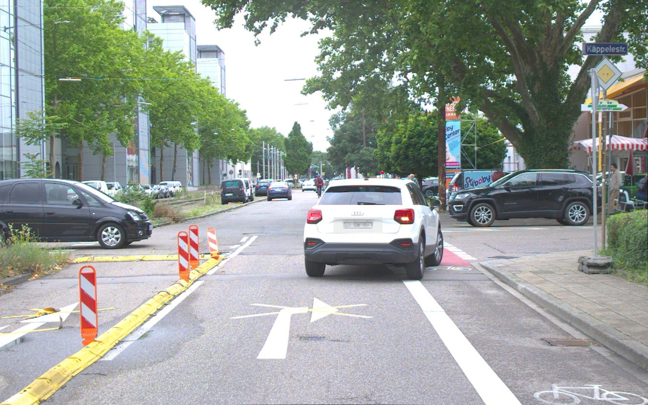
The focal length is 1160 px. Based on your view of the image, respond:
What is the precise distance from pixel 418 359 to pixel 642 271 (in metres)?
6.95

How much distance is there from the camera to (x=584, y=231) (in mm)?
29846

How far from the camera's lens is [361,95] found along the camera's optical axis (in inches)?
1704

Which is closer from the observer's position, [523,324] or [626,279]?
[523,324]

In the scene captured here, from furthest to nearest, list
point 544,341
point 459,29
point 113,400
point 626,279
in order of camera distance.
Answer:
1. point 459,29
2. point 626,279
3. point 544,341
4. point 113,400

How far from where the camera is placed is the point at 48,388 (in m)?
8.45

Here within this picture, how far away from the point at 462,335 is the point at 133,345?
3308mm

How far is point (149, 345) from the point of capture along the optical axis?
11.0 m

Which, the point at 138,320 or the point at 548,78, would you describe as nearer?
the point at 138,320

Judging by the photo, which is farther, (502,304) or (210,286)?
(210,286)

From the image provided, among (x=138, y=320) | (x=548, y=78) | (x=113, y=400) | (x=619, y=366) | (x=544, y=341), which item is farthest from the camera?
(x=548, y=78)

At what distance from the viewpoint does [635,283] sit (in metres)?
15.7

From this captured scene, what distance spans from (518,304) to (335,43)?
33.3 m

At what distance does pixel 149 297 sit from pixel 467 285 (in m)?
4.68

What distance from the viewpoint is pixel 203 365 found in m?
9.83

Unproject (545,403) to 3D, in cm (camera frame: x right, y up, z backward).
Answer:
(159, -144, -819)

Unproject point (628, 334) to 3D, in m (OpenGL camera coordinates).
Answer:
(2.93, -1.29, -11.05)

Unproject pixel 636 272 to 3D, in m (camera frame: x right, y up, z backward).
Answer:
(4.49, -1.06, -16.51)

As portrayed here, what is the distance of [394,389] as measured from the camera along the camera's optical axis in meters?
8.82

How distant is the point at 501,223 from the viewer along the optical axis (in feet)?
106

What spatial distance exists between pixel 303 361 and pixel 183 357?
1.11 metres

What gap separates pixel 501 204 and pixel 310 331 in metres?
21.3

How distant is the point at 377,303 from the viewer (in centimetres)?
1460
